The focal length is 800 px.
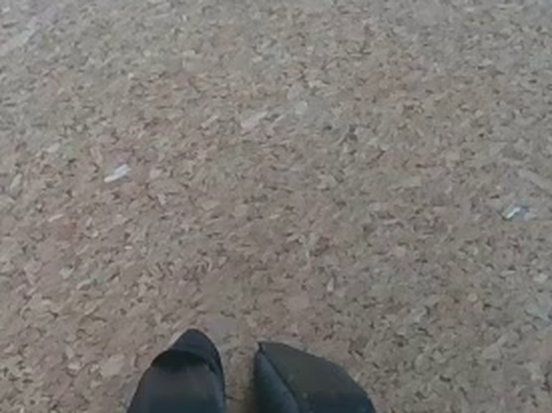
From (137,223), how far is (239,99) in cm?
3.2

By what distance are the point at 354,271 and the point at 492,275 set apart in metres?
0.020

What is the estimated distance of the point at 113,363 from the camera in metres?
0.103

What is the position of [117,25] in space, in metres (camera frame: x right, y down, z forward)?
(-0.030, -0.034, 0.152)

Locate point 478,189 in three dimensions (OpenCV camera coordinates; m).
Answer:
(0.031, -0.002, 0.128)

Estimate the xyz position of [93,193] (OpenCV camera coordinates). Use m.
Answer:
(-0.029, -0.002, 0.123)

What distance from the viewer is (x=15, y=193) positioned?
0.401 ft

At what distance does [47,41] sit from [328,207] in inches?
2.52

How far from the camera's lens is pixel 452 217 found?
12.4cm

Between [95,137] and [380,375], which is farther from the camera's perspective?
[95,137]

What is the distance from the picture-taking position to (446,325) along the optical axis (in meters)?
0.111

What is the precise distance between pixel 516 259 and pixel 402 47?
0.050 meters

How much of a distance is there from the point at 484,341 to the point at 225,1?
0.085 m

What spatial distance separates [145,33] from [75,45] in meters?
0.013

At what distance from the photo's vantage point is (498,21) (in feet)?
0.517

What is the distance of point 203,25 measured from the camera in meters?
0.153

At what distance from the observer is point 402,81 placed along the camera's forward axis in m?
0.144

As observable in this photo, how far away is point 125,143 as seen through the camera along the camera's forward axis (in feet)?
0.429

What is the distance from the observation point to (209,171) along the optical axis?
0.418 ft
